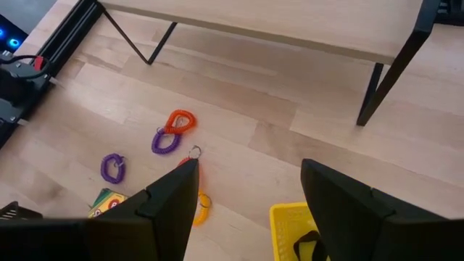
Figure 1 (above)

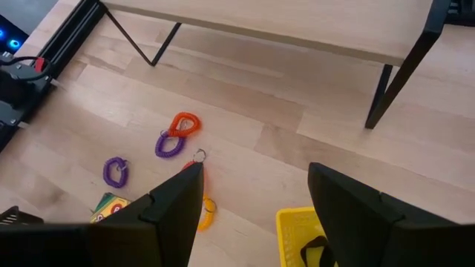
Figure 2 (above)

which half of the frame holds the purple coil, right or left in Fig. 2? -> left
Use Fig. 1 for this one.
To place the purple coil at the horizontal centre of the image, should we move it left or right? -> right
